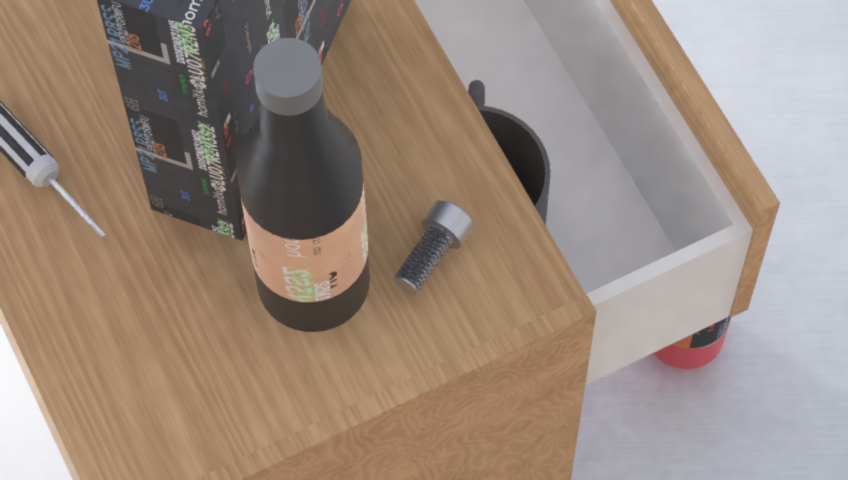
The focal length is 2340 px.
- the spot at pixel 692,365 vs the bolt @ 433,244 nearer: the bolt @ 433,244
- viewer distance to the bottle @ 302,195: 1.09 meters
- the bottle @ 302,195 → the spot at pixel 707,351 length: 0.70 meters
